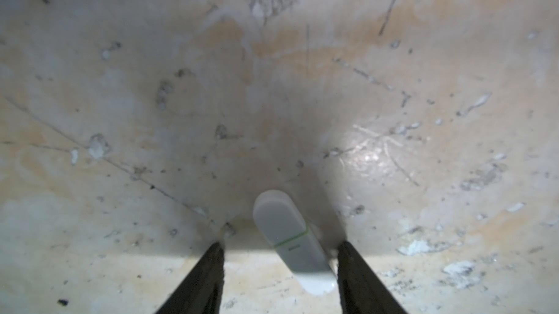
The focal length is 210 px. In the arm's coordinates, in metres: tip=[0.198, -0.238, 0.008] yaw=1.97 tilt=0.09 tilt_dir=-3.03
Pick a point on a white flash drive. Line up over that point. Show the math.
White flash drive: pixel (290, 237)
Spot straight below the gripper: (287, 251)
Error right in the picture ≈ 0.001 m
Error up in the picture ≈ 0.016 m
Picture right, in the arm's axes = (cos(yaw), sin(yaw)) = (cos(1.97), sin(1.97)) = (-0.389, 0.921)
Picture up, in the arm's axes = (-sin(yaw), cos(yaw)) = (-0.921, -0.389)
Move = error right × picture right + error up × picture up = 0.001 × (-0.389, 0.921) + 0.016 × (-0.921, -0.389) = (-0.015, -0.005) m
New position = tip + move = (0.198, -0.238) + (-0.015, -0.005) = (0.183, -0.243) m
Distance to move = √((-0.015)² + (-0.005)²) = 0.016 m
Lined up before moving (within 0.02 m)? 0.016 < 0.02, so yes
